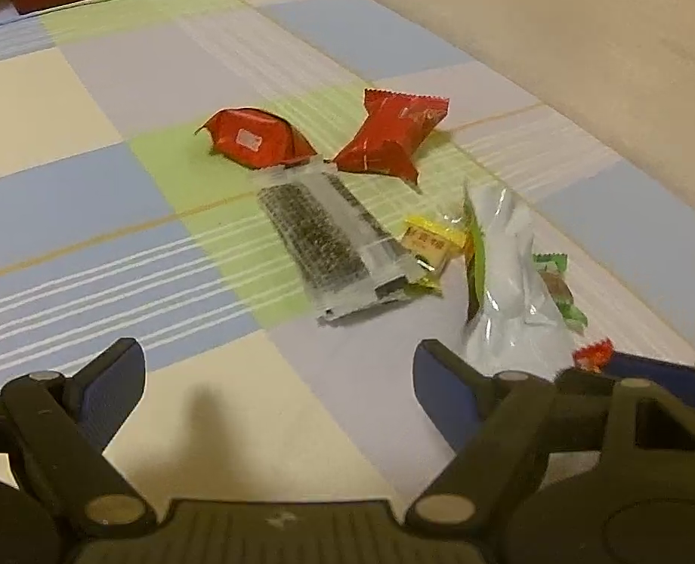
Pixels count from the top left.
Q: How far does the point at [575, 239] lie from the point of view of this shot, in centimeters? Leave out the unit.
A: 29.6
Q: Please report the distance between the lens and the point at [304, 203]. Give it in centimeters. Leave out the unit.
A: 24.9
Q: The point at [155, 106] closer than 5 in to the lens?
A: No
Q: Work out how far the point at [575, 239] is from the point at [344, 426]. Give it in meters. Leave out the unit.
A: 0.175
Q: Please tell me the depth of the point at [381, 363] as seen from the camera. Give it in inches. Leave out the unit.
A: 8.8
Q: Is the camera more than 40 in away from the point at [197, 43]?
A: No
